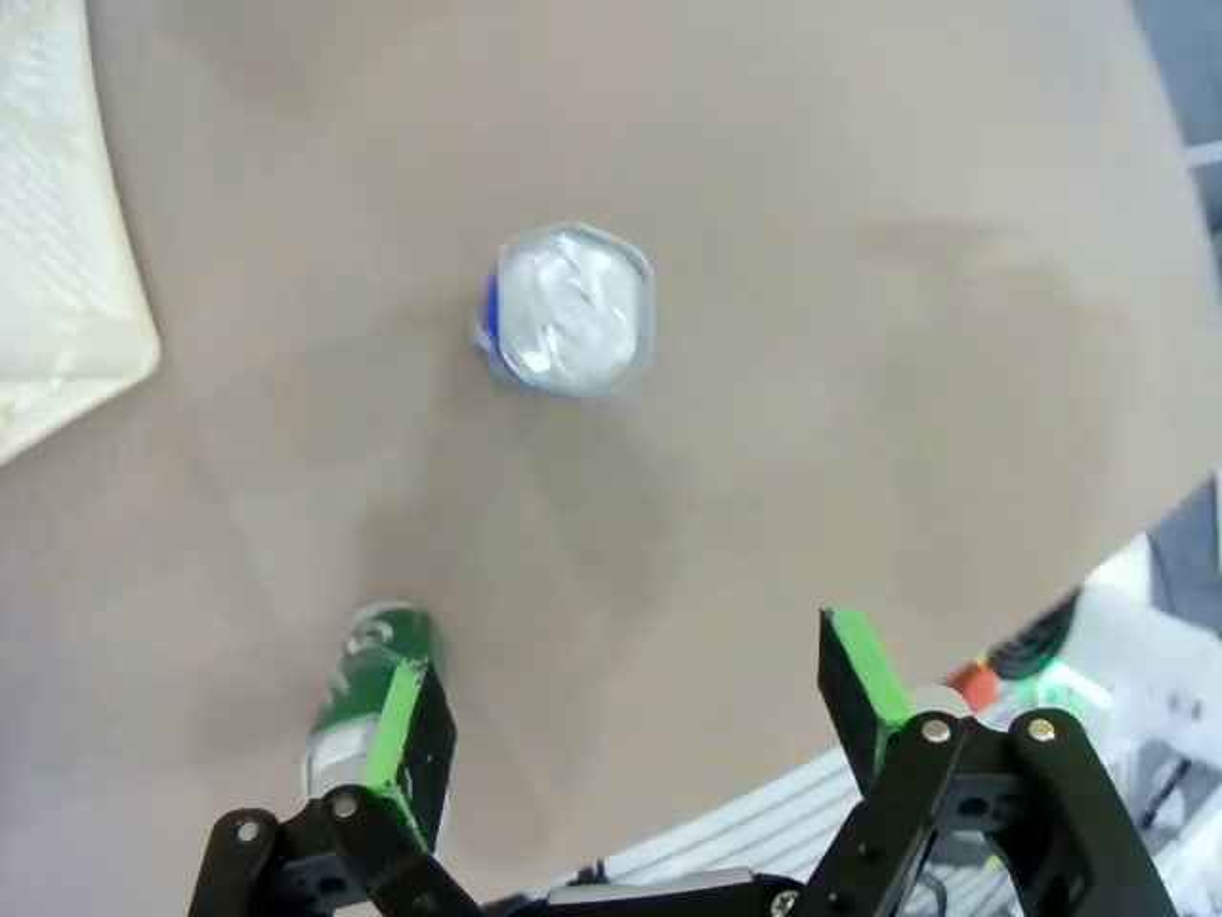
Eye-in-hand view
What does the can @ (566,316) measure across? Tell me briefly. -> It's about 5.4 centimeters across.
How much distance separates the camera from the can @ (566,316)? Tell me briefly. -> Maybe 20.5 centimeters.
